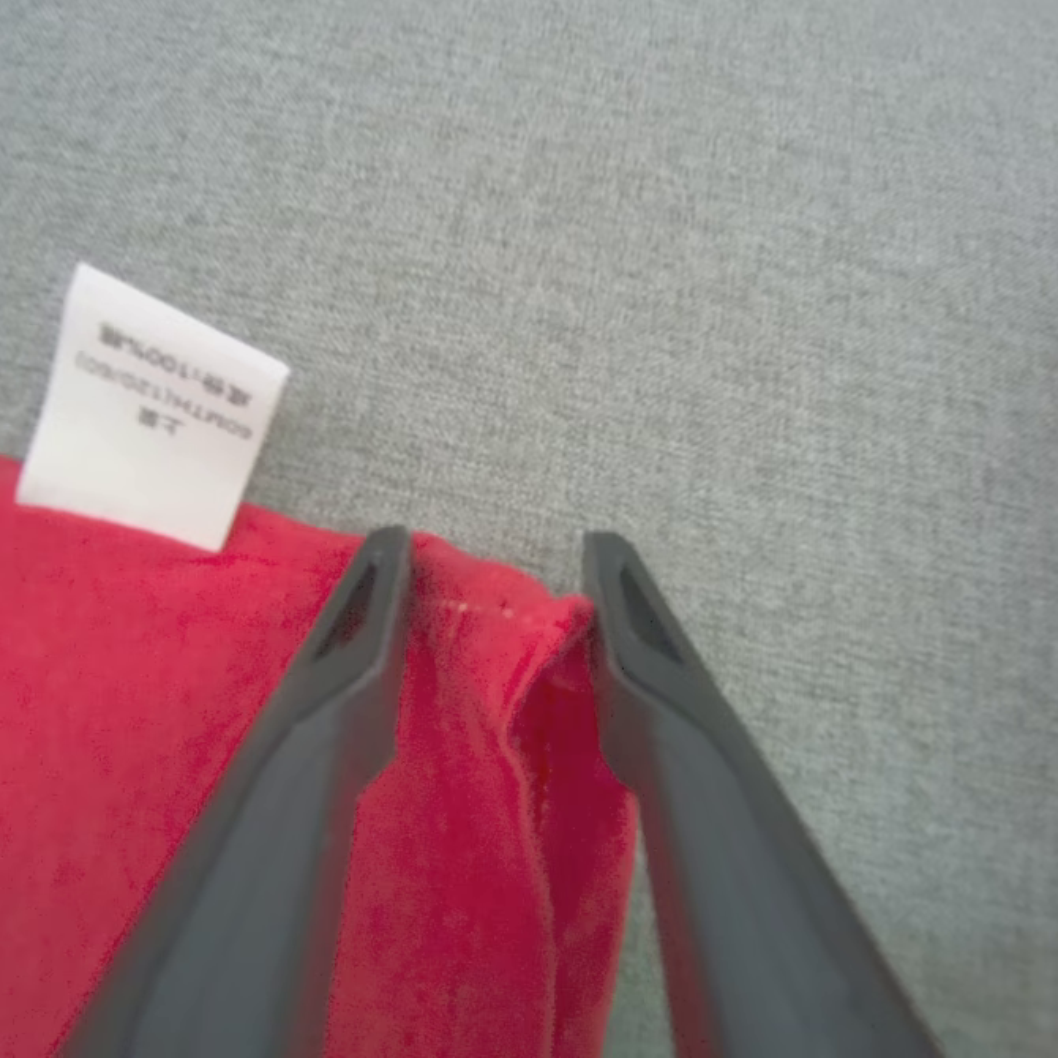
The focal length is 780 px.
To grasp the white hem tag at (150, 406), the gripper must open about three centimetres.
